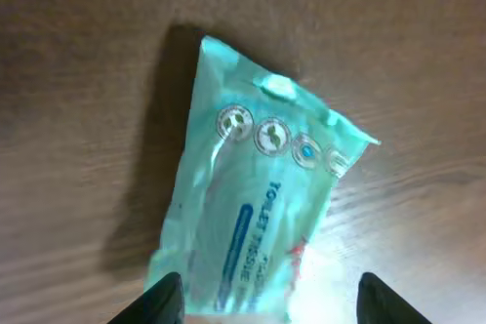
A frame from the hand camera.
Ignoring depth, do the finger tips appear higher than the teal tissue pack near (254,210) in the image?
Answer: No.
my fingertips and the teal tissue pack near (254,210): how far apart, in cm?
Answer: Approx. 3.6 centimetres.
